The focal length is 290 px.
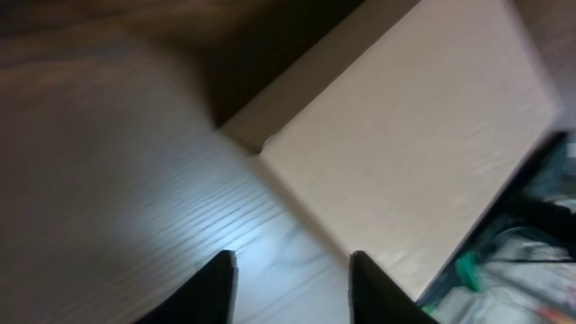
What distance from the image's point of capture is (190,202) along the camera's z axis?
0.763 feet

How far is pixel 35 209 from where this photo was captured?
186 millimetres

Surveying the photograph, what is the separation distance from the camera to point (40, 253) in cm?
19.2

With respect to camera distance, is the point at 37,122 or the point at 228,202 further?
the point at 228,202

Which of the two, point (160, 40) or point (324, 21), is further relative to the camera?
point (324, 21)

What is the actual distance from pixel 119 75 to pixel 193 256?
0.487ft

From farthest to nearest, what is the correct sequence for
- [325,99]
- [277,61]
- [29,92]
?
[277,61] → [29,92] → [325,99]

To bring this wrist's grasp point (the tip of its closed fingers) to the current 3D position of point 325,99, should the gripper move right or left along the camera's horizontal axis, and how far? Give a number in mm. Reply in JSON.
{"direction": "right", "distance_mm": 19}

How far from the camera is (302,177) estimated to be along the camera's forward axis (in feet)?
0.499

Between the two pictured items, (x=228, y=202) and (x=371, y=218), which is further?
(x=228, y=202)

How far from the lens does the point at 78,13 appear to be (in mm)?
176

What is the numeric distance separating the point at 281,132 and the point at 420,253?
0.449 ft

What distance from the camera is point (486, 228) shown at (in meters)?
0.436

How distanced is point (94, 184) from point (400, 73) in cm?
21.1

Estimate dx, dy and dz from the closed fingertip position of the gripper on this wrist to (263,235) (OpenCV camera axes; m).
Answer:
(-0.024, 0.034, 0.175)

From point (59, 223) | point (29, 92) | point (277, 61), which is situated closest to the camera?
point (29, 92)

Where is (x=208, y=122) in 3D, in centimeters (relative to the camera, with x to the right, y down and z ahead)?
(-6.4, -3.1, 22.7)

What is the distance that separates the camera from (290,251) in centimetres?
28.9

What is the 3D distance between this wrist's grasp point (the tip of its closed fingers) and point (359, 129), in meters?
0.093

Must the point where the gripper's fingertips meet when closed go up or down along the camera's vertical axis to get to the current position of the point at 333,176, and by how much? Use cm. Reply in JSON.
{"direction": "up", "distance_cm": 2.6}

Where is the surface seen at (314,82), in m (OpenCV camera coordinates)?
(0.014, -0.046, 0.166)

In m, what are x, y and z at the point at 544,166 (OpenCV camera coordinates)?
(0.387, 0.007, 0.439)

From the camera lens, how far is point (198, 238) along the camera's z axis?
24.2cm

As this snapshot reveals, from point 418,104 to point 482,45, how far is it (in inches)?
2.79

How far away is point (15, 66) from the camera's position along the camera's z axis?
168 millimetres

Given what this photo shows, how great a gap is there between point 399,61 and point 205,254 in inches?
8.16
